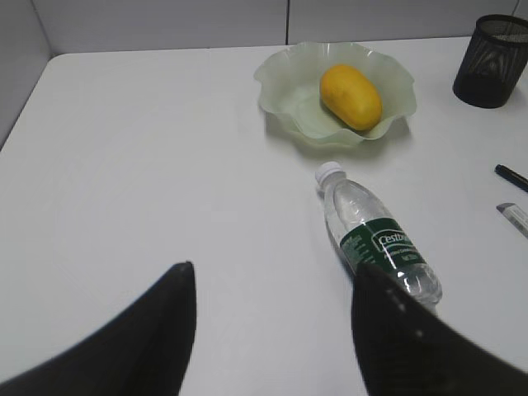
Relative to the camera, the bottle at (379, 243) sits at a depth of 36.3cm.
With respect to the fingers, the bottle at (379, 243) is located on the right.
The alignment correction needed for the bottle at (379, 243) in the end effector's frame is 10.0cm right and 10.8cm down.
